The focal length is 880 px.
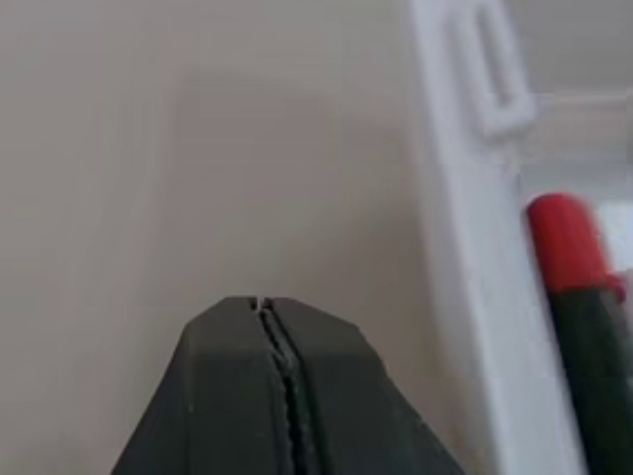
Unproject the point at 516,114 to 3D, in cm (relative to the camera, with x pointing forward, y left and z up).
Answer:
(12.2, -2.6, 1.6)

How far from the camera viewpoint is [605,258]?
0.559 ft

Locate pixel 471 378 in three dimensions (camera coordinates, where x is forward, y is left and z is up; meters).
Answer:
(0.100, -0.017, -0.016)

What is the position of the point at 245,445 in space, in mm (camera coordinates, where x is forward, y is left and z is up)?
(64, 5, -15)

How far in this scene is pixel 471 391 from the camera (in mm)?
100

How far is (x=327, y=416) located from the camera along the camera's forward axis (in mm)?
68

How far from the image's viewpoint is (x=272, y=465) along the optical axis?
0.063 meters

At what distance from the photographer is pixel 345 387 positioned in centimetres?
7.2

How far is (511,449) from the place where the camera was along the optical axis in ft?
0.298

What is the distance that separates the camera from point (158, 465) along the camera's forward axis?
64 mm

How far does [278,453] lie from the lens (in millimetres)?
65

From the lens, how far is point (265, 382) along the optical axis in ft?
0.230
